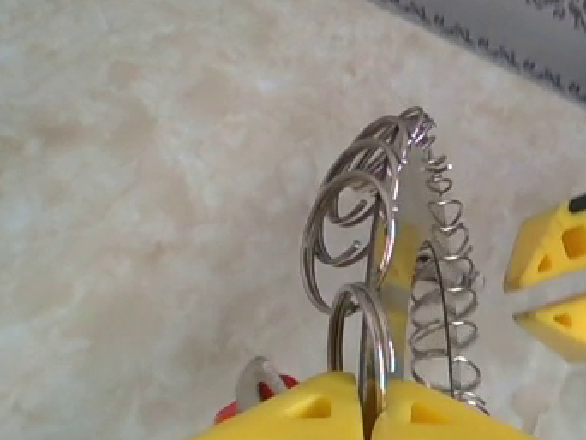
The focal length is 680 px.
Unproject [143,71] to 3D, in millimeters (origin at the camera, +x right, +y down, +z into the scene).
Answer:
(-129, -131, 594)

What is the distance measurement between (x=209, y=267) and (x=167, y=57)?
22.0 centimetres

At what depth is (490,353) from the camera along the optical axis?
1.623 ft

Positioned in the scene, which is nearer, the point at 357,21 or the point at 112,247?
the point at 112,247

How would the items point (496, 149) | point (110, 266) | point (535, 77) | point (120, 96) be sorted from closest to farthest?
1. point (110, 266)
2. point (120, 96)
3. point (496, 149)
4. point (535, 77)

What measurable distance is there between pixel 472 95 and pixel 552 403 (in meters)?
0.315

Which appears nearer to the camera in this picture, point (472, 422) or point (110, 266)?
point (472, 422)

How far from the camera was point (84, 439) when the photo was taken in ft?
1.365

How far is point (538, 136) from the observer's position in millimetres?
642

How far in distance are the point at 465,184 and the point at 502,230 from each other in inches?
2.12

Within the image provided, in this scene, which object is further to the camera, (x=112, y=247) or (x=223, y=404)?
(x=112, y=247)

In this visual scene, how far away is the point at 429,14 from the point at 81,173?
0.460 metres

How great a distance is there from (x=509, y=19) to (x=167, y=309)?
51.0 cm

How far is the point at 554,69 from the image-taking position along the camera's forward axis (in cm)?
74.8

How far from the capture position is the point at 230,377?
1.484 ft

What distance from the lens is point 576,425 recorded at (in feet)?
1.551

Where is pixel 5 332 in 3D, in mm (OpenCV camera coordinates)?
(-177, 69, 444)

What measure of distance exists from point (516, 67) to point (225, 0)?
0.351m

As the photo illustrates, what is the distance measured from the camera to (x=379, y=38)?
0.684 m

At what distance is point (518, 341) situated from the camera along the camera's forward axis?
50.4 cm

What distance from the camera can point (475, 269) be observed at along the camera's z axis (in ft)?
1.731

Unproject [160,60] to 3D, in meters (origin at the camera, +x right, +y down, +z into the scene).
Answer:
(-0.117, -0.142, 0.605)

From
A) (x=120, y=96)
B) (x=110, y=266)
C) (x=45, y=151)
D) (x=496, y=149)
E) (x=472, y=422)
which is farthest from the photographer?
(x=496, y=149)
